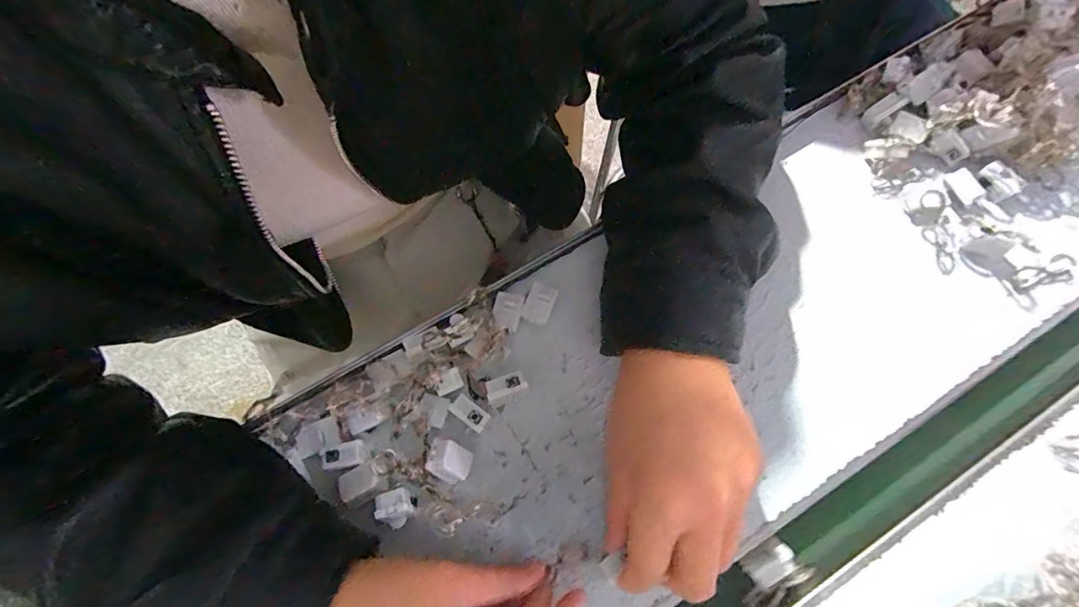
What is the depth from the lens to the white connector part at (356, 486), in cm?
29.2
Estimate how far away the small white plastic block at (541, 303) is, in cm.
33.2
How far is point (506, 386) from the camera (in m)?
0.304
